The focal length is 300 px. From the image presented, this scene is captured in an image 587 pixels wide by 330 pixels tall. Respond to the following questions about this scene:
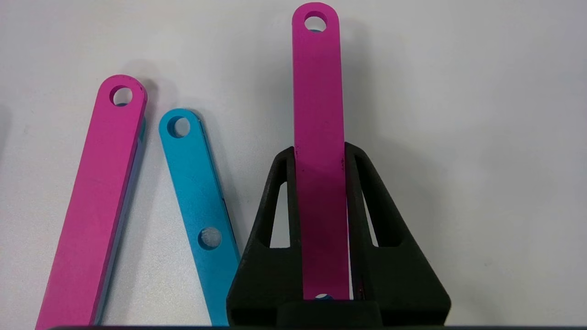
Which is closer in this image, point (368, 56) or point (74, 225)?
point (74, 225)

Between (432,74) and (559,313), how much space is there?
127 mm

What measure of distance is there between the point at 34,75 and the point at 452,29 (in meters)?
0.205

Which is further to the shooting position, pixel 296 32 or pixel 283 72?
pixel 283 72

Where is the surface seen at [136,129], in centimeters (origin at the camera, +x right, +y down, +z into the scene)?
(-6.8, -1.7, 12.6)

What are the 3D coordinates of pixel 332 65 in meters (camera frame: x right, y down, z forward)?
(0.015, -0.043, 0.123)

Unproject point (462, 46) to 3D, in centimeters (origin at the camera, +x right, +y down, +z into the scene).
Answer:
(8.5, -6.2, 15.0)

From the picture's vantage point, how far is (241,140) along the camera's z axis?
5.54 inches

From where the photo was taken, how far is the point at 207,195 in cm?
12.9

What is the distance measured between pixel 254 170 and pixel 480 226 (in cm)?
11.1

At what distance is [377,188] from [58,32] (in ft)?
0.536

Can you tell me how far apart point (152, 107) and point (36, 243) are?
3.12 inches

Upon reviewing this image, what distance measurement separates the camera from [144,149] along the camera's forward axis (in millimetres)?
138

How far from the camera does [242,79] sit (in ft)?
0.470

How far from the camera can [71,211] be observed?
0.121m

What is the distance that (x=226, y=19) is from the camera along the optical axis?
146 mm

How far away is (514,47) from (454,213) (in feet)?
0.301

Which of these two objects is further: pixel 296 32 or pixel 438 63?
pixel 438 63

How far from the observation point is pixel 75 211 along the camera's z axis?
121mm

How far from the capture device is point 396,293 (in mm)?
71

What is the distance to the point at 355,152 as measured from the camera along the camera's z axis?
4.73 inches
